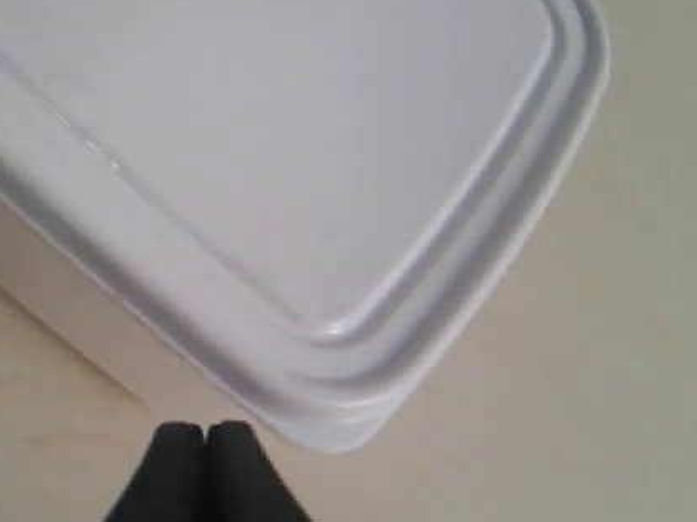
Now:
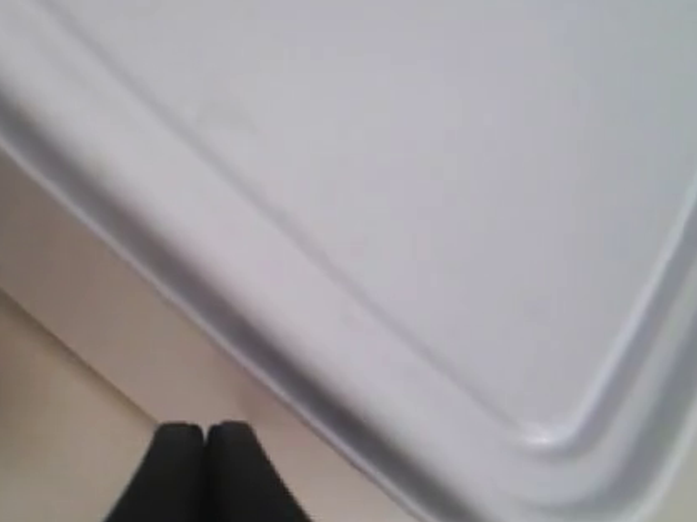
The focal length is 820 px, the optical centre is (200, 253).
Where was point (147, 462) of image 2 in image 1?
on the gripper
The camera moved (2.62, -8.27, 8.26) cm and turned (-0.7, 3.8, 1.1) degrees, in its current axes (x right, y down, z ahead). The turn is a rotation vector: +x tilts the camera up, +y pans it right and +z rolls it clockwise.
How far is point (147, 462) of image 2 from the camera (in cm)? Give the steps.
Same point in image 1: it moves with the camera, so can't triangulate
Depth by eye ≈ 10.2 cm
